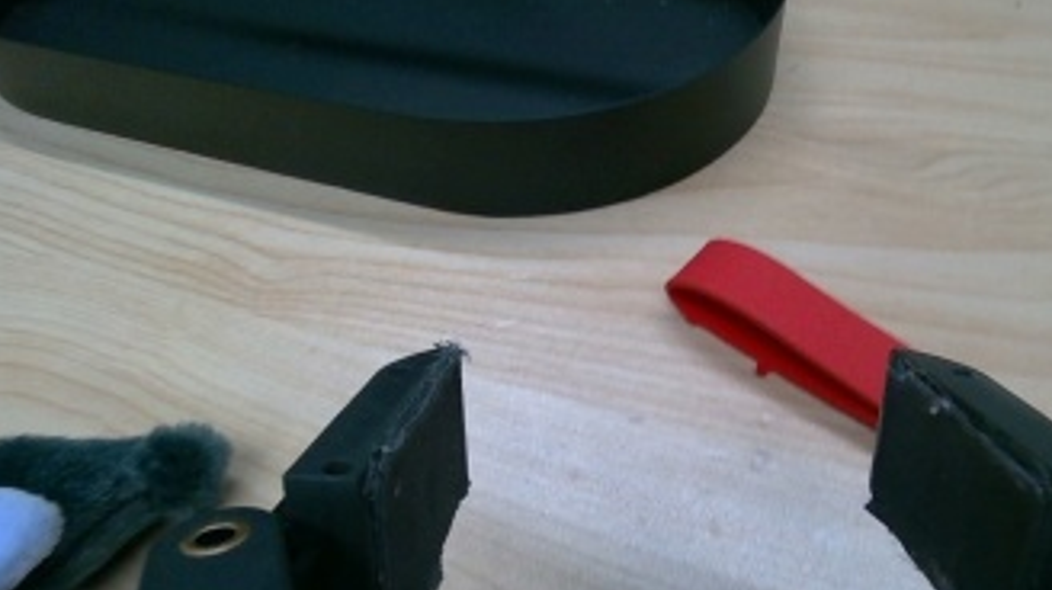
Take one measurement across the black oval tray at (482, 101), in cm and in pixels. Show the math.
Actual span ≈ 23.9 cm
Edge pixels: (11, 101), (764, 101)
Span in pixels = 764 − 11 = 753 px
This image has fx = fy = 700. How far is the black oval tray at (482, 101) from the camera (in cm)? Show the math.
Distance = focal length × actual span ÷ span in pixels = 700 × 23.9 ÷ 753 = 22.2 cm
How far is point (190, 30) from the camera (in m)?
0.250
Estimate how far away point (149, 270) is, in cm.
18.1
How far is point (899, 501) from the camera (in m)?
0.089
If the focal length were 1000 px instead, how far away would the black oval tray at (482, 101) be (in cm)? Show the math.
Distance = focal length × actual span ÷ span in pixels = 1000 × 23.9 ÷ 753 = 31.7 cm
